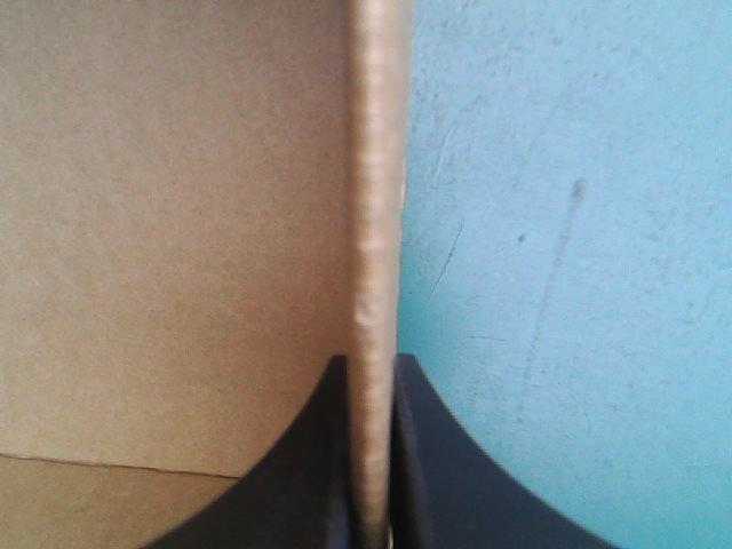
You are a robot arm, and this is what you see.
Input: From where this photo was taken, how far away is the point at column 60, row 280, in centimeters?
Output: about 17.7 cm
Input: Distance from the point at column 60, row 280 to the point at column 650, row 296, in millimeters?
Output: about 266 mm
